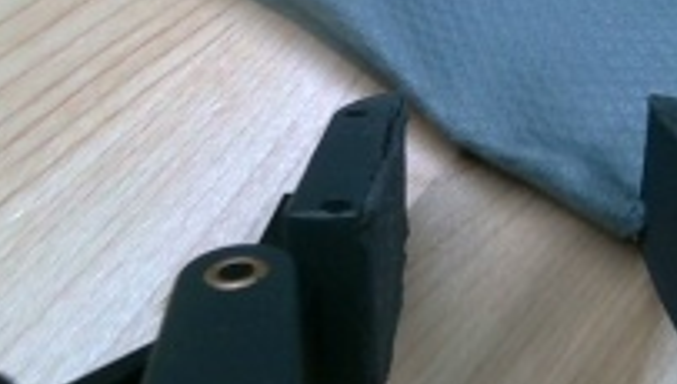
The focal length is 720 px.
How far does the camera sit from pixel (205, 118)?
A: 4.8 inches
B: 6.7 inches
A: 4.8 inches
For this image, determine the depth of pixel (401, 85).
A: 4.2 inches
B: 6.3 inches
A: 4.2 inches
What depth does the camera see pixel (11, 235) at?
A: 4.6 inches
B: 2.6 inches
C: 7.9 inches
A: 4.6 inches
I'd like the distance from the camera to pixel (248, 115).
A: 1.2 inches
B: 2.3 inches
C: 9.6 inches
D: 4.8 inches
D: 4.8 inches
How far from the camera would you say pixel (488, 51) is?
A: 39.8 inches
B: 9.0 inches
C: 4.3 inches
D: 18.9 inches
C: 4.3 inches
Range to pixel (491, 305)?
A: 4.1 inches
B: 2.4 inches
A: 4.1 inches
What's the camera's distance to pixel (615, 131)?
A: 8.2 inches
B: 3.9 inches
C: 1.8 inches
B: 3.9 inches
